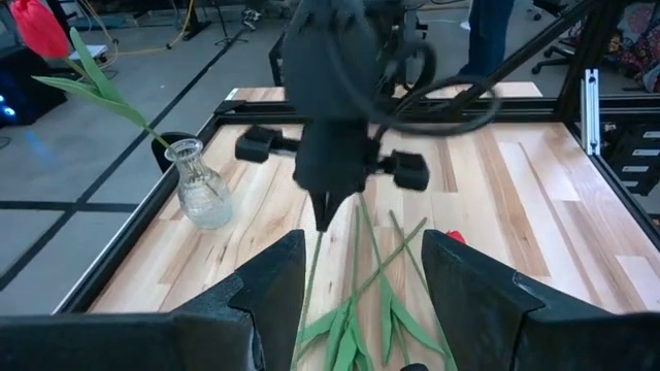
[request] Left of the end effector or right of it, where's the broad green leaf at (104, 86)? Reply in plain English.
[reply] Left, judging by the image.
[request] Figure out the three-component gripper-frame offset to the flower at (39, 30). I need it in cm. Reply in plain English.
[reply] The fingertips need to go 25.6 cm to the left, 8.5 cm up and 20.7 cm forward.
[request] Exercise: find the lateral displacement from the fingertips to the long leaf at (337, 328). I need it in cm. Reply in plain English.
[reply] My estimate is 0.6 cm to the left.
[request] vertical gripper-frame offset to the long leaf at (337, 328)? I need it in cm. Reply in plain English.
[reply] Shift 21.9 cm down to line up.
[request] Give the up/down error between the gripper's forward axis and the broad green leaf at (104, 86), measured in the wrist camera view. I need it in cm. Reply in plain English.
[reply] Go 3.9 cm up.
[request] Is the gripper going to be short of the broad green leaf at (104, 86) even after moving 10 cm in the direction it points?
[reply] Yes
[request] Estimate how much forward motion is left before the fingertips draw even with the long leaf at (337, 328). I need it in cm. Reply in plain English.
[reply] Estimated 20.1 cm.
